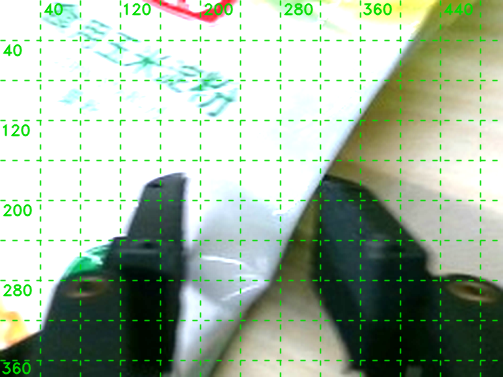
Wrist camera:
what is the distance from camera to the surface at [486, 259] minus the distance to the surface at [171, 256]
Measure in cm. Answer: Roughly 4.7 centimetres.
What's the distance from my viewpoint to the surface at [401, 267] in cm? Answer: Roughly 7.2 centimetres.
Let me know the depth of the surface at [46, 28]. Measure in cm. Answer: Roughly 13.0 centimetres.
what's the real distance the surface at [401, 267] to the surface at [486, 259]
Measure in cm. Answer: Roughly 5.6 centimetres.
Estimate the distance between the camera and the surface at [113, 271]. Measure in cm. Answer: Roughly 6.9 centimetres.
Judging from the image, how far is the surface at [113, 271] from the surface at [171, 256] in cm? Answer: Roughly 0.9 centimetres.
